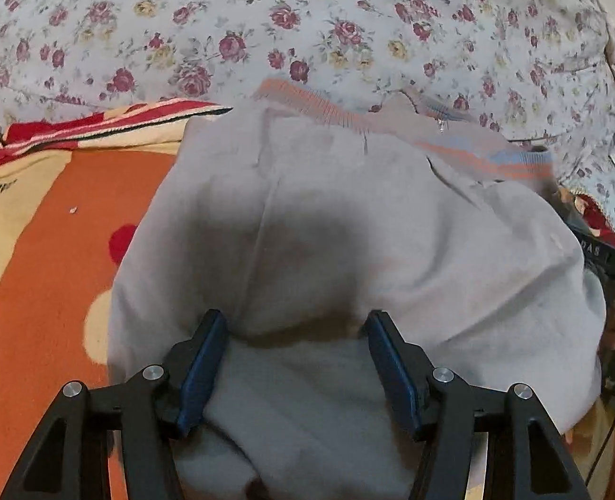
the floral sheet at pixel (253, 23) distance from lens: 21.0 centimetres
the point at (175, 416) camera range: 6.1 centimetres
the point at (453, 375) range from camera: 7.4 centimetres
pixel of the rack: Rack not found
